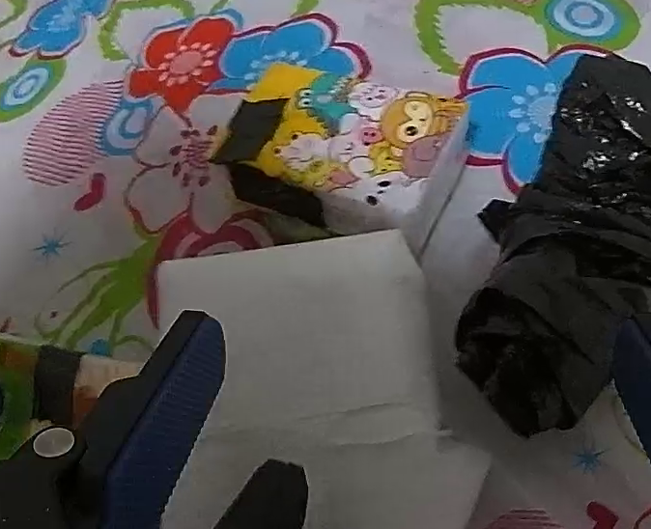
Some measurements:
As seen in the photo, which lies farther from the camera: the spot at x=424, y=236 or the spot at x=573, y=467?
spot at x=424, y=236
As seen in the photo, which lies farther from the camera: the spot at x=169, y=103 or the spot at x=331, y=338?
spot at x=169, y=103
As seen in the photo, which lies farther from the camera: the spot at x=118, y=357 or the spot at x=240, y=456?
spot at x=118, y=357
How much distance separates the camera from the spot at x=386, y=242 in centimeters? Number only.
16
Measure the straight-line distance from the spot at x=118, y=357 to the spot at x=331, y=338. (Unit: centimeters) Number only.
8
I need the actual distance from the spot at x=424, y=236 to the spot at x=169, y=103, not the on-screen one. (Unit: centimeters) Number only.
13
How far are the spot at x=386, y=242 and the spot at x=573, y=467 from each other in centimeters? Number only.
8
